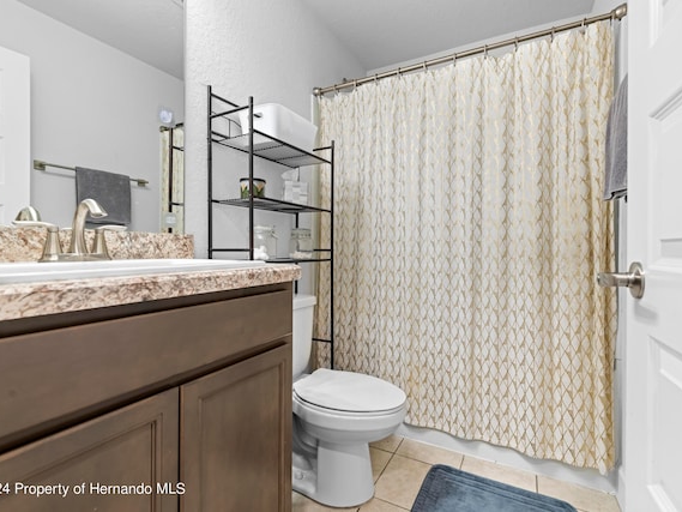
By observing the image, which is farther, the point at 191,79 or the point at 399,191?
the point at 399,191

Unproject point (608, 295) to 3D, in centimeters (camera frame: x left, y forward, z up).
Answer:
(-113, 145, -17)

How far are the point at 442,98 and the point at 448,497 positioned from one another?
1.85m

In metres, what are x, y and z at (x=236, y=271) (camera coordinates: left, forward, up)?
(0.25, 0.85, -0.04)

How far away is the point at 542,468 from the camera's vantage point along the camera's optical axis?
63.6 inches

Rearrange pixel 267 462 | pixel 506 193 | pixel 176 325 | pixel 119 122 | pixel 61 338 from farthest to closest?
1. pixel 506 193
2. pixel 119 122
3. pixel 267 462
4. pixel 176 325
5. pixel 61 338

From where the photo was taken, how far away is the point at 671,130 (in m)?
0.53

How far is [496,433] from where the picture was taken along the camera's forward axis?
5.52ft

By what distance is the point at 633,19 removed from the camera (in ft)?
2.24

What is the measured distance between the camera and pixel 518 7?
1872mm

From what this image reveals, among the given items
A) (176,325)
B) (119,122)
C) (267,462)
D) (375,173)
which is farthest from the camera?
(375,173)

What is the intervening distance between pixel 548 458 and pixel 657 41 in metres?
1.69

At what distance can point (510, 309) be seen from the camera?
165cm

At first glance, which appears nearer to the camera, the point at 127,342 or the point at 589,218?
the point at 127,342

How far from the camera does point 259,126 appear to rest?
153 centimetres

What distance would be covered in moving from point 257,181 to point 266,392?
3.10 ft

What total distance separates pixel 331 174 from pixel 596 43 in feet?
4.29

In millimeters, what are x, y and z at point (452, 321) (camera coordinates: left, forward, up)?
(-573, 1778, -338)

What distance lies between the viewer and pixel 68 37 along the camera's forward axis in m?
1.04

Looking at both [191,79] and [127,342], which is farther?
[191,79]

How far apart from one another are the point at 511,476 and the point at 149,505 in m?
1.59

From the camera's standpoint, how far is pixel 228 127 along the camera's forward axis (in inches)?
61.5

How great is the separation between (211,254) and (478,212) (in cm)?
126
